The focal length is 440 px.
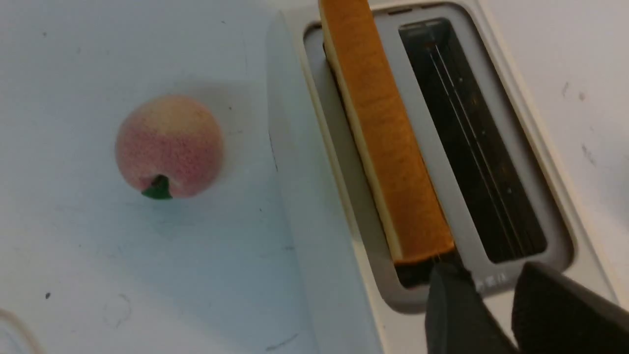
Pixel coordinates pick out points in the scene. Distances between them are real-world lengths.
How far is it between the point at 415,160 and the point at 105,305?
0.263 m

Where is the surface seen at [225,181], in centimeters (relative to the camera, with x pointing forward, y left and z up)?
(35.8, 7.5, 0.1)

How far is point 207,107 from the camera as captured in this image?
0.390 metres

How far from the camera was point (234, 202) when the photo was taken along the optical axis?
352 millimetres

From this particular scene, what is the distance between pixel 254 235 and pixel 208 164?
0.213 feet

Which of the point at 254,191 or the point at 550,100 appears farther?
the point at 550,100

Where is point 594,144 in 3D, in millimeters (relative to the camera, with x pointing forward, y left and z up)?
(447, -277, 38)

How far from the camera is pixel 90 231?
0.334 m

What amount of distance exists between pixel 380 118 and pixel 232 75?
0.913 ft

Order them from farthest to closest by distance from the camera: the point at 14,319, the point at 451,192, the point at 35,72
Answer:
1. the point at 35,72
2. the point at 14,319
3. the point at 451,192

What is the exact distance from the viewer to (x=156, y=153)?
31.2cm

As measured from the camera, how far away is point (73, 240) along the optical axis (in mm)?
330

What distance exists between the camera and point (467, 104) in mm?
223

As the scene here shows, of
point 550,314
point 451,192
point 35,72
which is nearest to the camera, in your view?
point 550,314

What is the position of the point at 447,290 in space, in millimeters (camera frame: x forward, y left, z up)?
(99, -29, -24)

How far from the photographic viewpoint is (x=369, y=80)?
0.163 meters

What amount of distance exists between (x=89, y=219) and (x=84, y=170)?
0.138 feet

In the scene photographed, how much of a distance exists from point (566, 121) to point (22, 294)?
501 mm

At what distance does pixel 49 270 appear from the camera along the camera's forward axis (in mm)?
321

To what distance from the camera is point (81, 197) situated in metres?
0.343

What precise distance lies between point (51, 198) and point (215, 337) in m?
0.165

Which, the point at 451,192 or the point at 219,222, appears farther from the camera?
the point at 219,222
